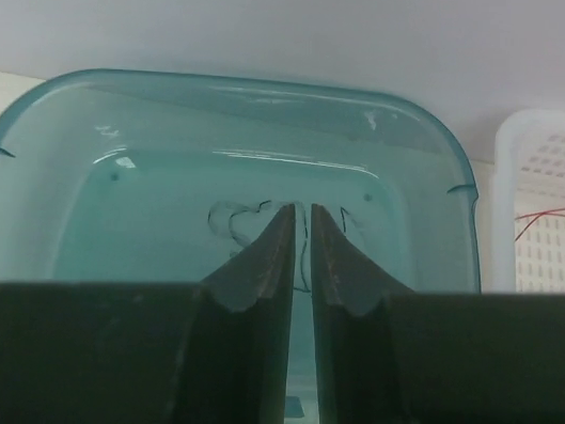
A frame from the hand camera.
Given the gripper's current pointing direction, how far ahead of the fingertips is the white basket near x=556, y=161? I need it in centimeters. 15.5 cm
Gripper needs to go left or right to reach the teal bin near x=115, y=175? left
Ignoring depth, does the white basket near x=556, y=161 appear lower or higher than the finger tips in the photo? higher
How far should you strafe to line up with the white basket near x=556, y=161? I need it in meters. right: 0.223 m
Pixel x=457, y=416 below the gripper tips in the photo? yes
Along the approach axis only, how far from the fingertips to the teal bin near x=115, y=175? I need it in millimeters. 159 mm
